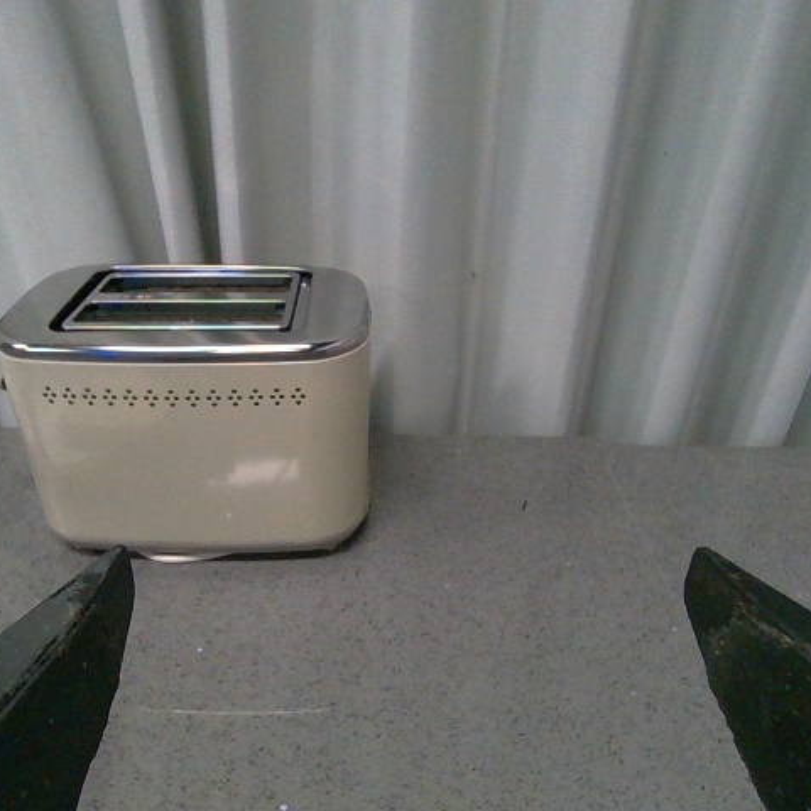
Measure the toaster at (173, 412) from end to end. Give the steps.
True span ≈ 23.8 cm
Edges: (16, 412), (367, 412)
Span in the image = 367 - 16 = 351 px
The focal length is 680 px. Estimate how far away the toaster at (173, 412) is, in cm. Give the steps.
Distance from the camera = focal length · true span / span in the image = 680 · 23.8 / 351 = 46.1 cm
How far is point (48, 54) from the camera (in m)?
0.509
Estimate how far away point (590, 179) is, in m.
0.535
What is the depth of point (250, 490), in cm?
47.2
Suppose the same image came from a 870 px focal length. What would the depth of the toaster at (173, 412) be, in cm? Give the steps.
Distance from the camera = focal length · true span / span in the image = 870 · 23.8 / 351 = 59.0 cm
